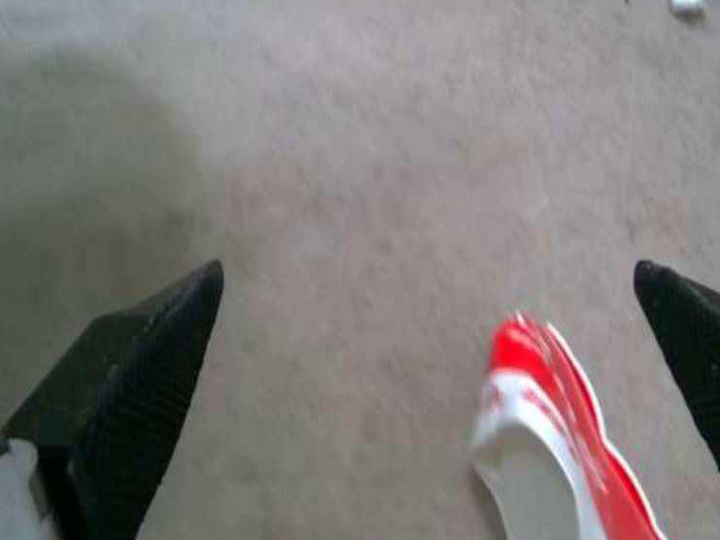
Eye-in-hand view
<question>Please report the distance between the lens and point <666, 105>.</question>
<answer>41cm.</answer>
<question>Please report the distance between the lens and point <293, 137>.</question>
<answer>34cm.</answer>
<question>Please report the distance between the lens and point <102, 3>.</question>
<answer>40cm.</answer>
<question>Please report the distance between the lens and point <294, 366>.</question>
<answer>26cm.</answer>
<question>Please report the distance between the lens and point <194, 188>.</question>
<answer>31cm.</answer>
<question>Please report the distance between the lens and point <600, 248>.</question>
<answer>33cm.</answer>
